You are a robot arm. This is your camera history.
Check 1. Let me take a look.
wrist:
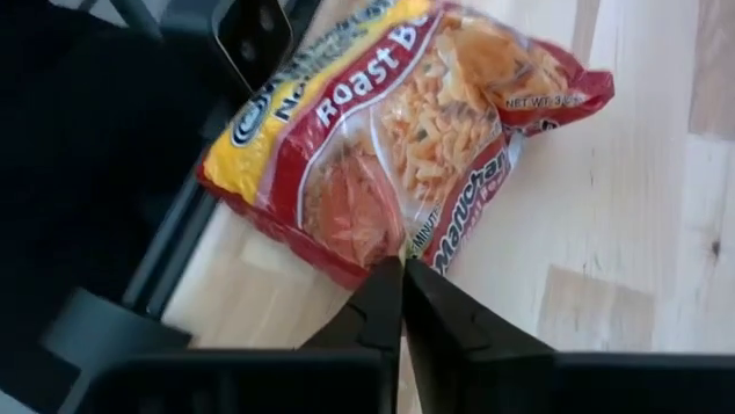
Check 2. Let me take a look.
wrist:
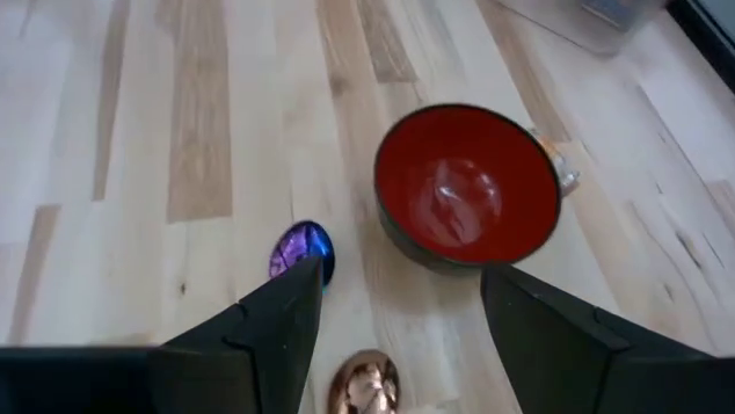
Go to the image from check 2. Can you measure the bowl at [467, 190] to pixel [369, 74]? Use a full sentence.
The straight-line distance between the bowl at [467, 190] and pixel [369, 74] is 15.8 centimetres.

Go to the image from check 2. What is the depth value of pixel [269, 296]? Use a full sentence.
Pixel [269, 296] sits 7.7 centimetres from the camera.

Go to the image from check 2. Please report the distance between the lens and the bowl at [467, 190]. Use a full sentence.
The z-distance from the camera to the bowl at [467, 190] is 26.0 centimetres.

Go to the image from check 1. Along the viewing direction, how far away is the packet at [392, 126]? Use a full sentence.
The camera sees the packet at [392, 126] at a depth of 11.3 centimetres.

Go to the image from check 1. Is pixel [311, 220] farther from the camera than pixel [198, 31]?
no

